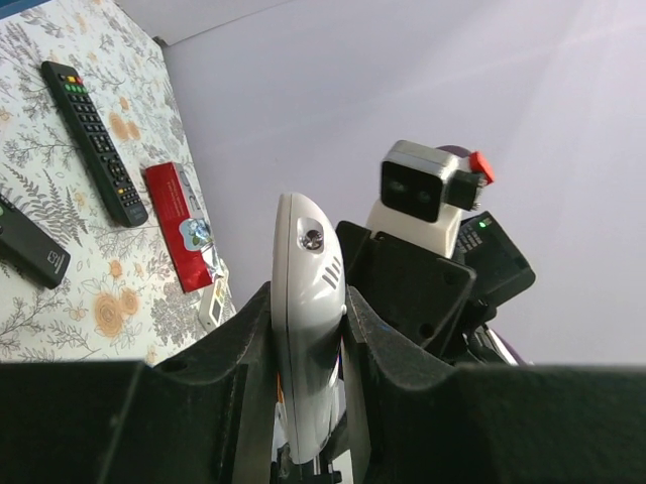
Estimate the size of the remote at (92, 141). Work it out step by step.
Physical size ~ 18.3 cm
Endpoints: (54, 63), (134, 226)
Size in the image = sqrt((134 - 54)**2 + (226 - 63)**2) = 182 px
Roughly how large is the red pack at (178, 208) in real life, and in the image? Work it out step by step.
Physical size ~ 18.0 cm
Endpoints: (163, 164), (205, 285)
Size in the image = sqrt((205 - 163)**2 + (285 - 164)**2) = 128 px
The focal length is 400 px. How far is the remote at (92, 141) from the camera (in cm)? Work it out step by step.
Distance = focal length * physical size / size in the image = 400 * 18.3 / 182 = 40.2 cm
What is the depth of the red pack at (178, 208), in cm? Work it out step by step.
Distance = focal length * physical size / size in the image = 400 * 18.0 / 128 = 56.2 cm
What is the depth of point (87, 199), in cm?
41.1
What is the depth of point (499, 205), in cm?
75.2
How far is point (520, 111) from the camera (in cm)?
74.8
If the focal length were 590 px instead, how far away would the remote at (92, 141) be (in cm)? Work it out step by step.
Distance = focal length * physical size / size in the image = 590 * 18.3 / 182 = 59.3 cm
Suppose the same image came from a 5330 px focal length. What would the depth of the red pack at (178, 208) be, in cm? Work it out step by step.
Distance = focal length * physical size / size in the image = 5330 * 18.0 / 128 = 749.5 cm
